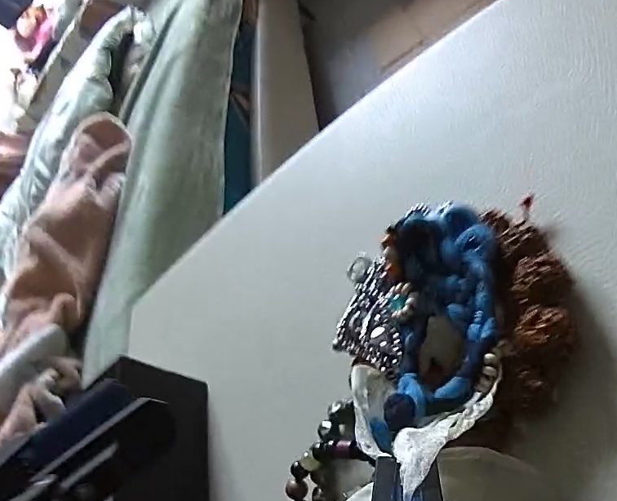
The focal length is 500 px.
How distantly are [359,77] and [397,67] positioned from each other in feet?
0.406

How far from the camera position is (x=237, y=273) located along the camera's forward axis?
0.314 m

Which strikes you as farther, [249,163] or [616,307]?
[249,163]

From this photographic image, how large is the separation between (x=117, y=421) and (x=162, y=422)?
0.049ft

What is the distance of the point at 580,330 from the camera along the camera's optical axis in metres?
0.141

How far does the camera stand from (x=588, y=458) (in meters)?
0.121

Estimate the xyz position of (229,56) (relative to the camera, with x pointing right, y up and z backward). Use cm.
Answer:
(-15.7, 36.6, -89.4)

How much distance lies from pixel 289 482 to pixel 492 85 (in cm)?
20.1

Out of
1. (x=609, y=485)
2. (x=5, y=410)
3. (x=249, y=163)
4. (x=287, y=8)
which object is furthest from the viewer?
(x=287, y=8)

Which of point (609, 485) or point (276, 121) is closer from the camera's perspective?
point (609, 485)

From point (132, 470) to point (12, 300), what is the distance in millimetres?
535

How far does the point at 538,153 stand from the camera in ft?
0.596

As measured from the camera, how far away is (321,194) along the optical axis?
280 millimetres

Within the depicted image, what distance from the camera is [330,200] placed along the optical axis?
10.73 inches

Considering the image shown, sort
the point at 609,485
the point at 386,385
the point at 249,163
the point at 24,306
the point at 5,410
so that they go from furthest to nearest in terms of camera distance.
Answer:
1. the point at 249,163
2. the point at 24,306
3. the point at 5,410
4. the point at 386,385
5. the point at 609,485

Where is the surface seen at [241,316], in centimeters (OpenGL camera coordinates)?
(-4.0, -3.7, -29.2)

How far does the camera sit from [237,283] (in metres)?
0.309

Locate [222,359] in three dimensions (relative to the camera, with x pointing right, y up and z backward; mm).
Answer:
(-52, -62, -289)

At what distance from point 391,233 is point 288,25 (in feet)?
4.106

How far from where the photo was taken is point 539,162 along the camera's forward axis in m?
0.180

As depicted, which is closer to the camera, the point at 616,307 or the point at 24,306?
the point at 616,307

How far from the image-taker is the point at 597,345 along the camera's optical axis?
0.134m

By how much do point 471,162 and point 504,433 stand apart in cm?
11.6
